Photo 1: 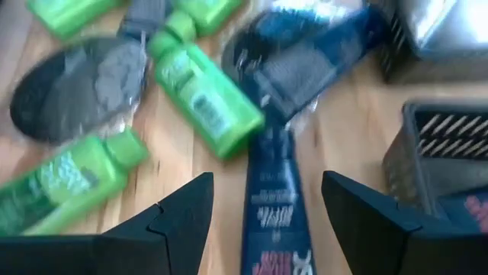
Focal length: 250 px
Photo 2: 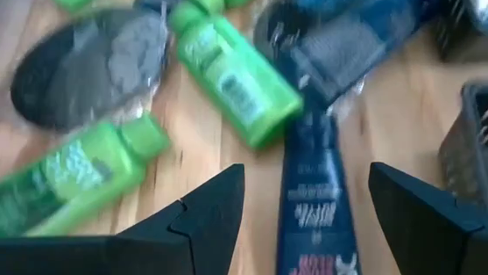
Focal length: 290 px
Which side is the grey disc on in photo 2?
left

